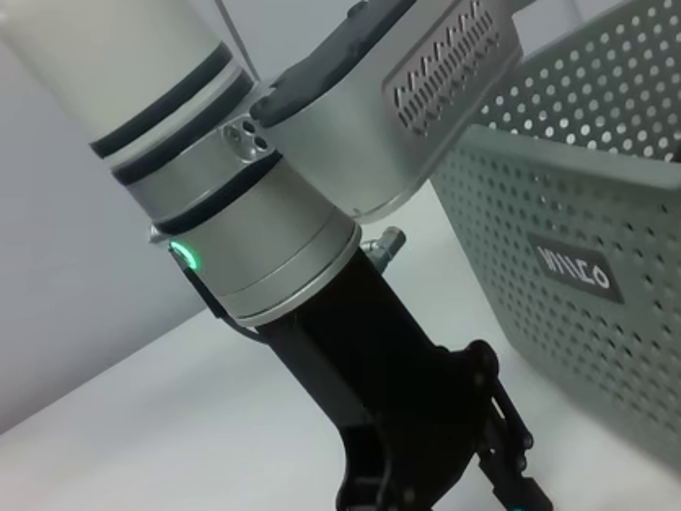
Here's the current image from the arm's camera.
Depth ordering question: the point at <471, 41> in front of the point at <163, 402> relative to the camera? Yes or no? yes
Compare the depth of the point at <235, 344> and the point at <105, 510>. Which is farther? point at <235, 344>
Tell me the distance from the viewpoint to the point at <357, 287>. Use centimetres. 34.4
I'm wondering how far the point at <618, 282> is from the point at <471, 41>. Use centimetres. 9.9
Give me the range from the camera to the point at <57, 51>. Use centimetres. 30.5
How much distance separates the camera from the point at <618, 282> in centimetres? 34.2
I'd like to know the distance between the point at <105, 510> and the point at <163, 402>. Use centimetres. 10.4
